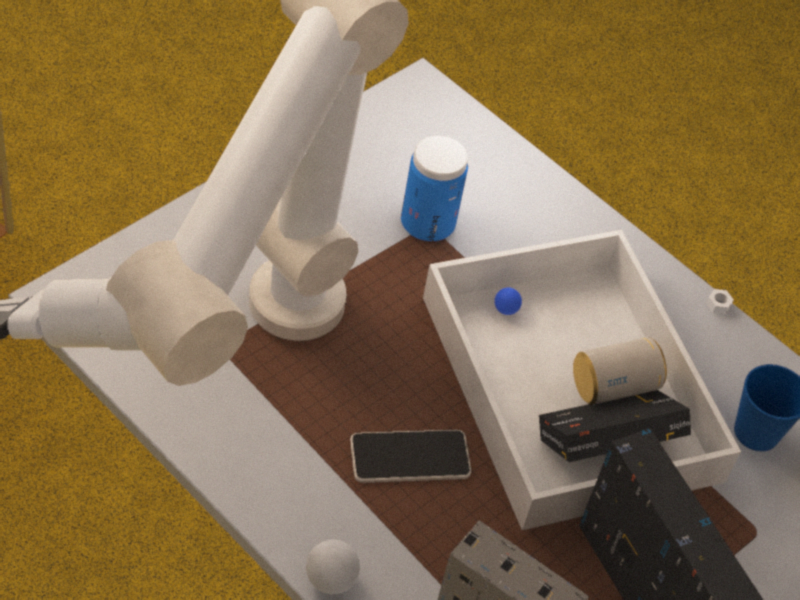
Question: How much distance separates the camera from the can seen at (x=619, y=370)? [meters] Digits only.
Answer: 2.12

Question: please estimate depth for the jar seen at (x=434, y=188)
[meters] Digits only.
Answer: 2.26

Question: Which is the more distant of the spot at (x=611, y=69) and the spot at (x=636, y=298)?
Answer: spot at (x=611, y=69)

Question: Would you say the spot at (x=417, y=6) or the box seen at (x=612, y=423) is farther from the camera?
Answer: spot at (x=417, y=6)

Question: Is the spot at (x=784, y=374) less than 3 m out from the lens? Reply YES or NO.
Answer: YES

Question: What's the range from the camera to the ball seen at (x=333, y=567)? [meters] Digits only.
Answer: 1.92

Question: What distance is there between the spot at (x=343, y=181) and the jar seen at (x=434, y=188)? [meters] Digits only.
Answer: 0.25

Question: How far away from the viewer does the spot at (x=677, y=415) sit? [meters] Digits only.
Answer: 2.10

